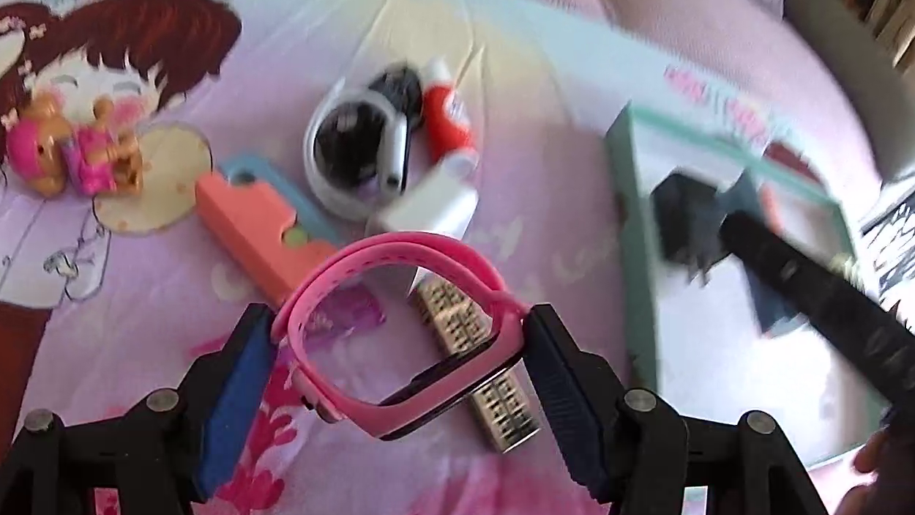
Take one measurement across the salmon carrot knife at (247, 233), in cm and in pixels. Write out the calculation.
True span: about 3.4 cm
Edge pixels: (227, 254), (284, 199)
Apparent span = sqrt((284 - 227)^2 + (254 - 199)^2) = 79 px
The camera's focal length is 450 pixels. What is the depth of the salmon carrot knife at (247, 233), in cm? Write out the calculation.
Distance from the camera = focal length * true span / apparent span = 450 * 3.4 / 79 = 19.4 cm
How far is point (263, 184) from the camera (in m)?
0.191
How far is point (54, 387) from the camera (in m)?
0.134
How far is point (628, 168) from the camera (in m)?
0.236
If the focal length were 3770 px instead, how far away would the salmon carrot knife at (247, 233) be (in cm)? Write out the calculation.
Distance from the camera = focal length * true span / apparent span = 3770 * 3.4 / 79 = 162.3 cm
